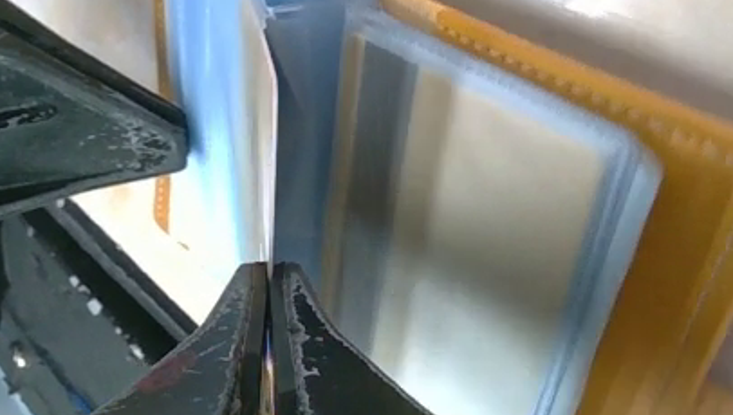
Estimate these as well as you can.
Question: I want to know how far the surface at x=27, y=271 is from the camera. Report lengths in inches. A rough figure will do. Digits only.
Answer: 14

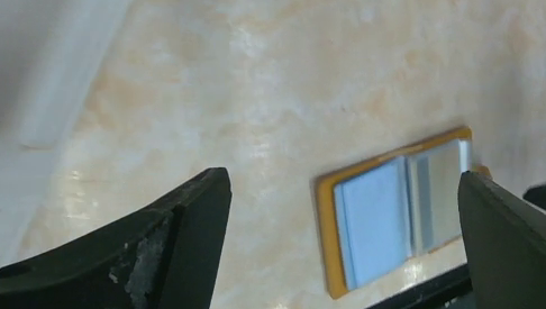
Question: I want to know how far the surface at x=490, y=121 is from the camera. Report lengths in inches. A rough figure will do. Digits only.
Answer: 17

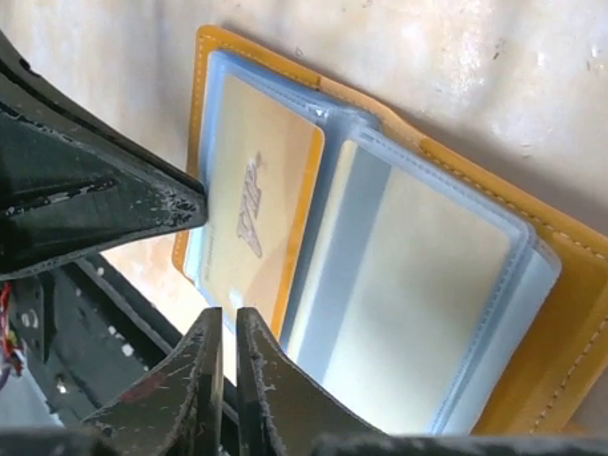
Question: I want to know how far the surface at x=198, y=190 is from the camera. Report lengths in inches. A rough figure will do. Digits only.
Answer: 8

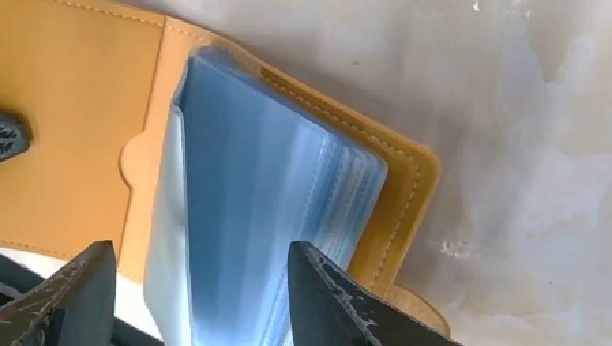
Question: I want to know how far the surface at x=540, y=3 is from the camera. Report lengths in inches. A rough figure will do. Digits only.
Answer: 6

